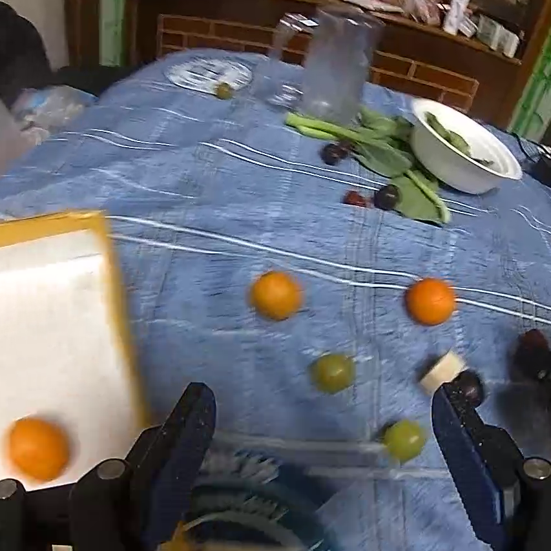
in terms of distance from the camera, is the white bowl at <435, 153> farther or closer than the orange at <428, 299>?
Farther.
Does the orange at <428, 299> measure more than 1.7cm in width?
Yep.
In the image, to move the white bowl at <435, 153> to the orange at <428, 299>, is the direction down or up?
Down.
